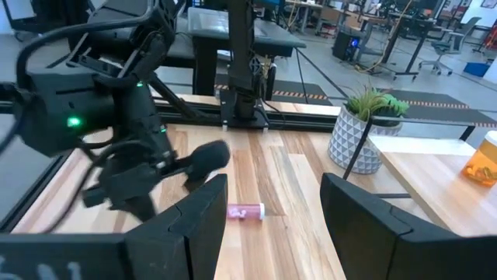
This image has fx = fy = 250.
Projected onto the approach axis, the distance from the fingertips to the orange bottle at (480, 168) comes to 22 cm.
Projected onto the approach axis, the distance from the fingertips to the pink bottle at (241, 211) comes to 26 cm.
To face the pink bottle at (241, 211) head-on, the hand should translate 3 cm left and 21 cm down.
